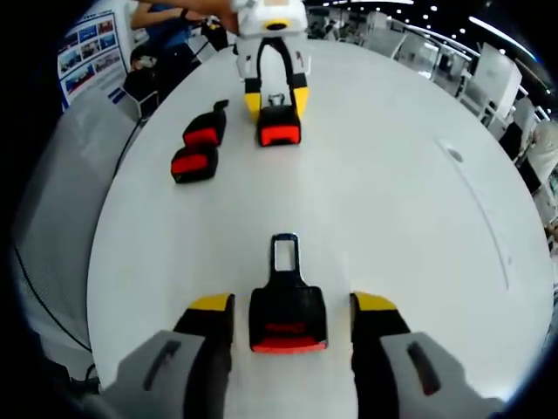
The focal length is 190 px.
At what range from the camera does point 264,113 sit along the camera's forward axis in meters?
0.207

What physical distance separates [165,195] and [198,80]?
19.12 inches

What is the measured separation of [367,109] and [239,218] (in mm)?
292

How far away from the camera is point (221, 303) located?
9.0 cm

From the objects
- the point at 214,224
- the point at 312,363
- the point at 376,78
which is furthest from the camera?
the point at 376,78

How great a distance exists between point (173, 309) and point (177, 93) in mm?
547

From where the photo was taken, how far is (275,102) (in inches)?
10.54

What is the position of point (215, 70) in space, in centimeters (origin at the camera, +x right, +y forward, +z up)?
(-25.2, 47.4, 51.2)

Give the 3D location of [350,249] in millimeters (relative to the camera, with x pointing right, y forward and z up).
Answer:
(55, 148, -30)

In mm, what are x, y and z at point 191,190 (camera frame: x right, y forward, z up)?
(-106, 186, 25)

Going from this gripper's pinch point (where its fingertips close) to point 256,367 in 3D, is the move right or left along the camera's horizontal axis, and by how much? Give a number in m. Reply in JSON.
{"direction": "left", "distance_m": 0.026}

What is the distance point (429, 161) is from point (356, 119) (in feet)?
0.438

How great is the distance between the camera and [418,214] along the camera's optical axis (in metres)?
0.162

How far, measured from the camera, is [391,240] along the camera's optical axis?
0.490 feet

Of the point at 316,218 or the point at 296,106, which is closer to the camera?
the point at 316,218

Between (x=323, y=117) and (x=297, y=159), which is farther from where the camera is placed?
(x=323, y=117)

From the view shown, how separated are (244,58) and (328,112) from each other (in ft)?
0.512

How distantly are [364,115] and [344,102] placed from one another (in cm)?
5.2

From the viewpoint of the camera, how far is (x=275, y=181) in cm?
18.7

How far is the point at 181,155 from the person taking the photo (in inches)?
6.66

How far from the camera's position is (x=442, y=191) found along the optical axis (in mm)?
177

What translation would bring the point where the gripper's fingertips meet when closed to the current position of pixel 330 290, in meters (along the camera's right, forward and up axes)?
(0.031, 0.006, 0.002)

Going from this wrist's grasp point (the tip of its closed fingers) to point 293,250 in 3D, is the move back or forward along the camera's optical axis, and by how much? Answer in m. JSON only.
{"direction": "forward", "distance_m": 0.024}

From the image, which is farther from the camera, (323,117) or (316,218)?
(323,117)

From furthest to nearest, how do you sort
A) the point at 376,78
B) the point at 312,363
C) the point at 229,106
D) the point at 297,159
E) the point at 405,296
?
the point at 376,78, the point at 229,106, the point at 297,159, the point at 405,296, the point at 312,363

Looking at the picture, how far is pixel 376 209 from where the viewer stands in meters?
0.166

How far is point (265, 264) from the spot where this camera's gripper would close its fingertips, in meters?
0.034
